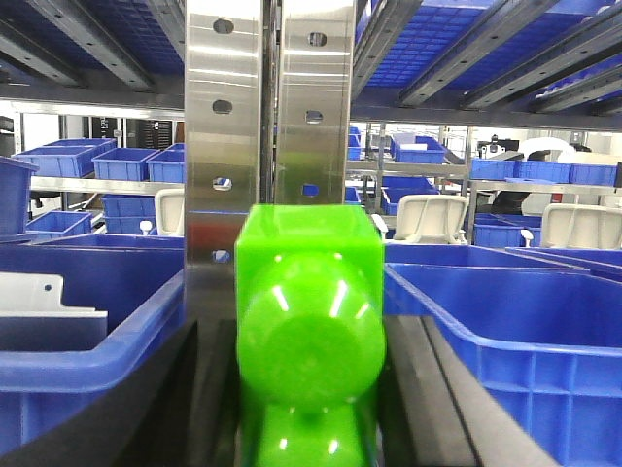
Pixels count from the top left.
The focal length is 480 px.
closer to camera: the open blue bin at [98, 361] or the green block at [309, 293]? The green block sits closer.
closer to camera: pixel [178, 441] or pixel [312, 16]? Pixel [178, 441] sits closer.
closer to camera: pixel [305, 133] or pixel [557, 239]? Pixel [305, 133] sits closer.
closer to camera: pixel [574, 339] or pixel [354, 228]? Pixel [354, 228] sits closer.
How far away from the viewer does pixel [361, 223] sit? About 10.9 centimetres.
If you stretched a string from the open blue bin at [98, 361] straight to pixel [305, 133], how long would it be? It comes to 18.9 centimetres.
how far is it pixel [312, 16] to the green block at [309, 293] Around 25.5 centimetres, point to point.
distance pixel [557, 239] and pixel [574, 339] I get 213.9 centimetres.
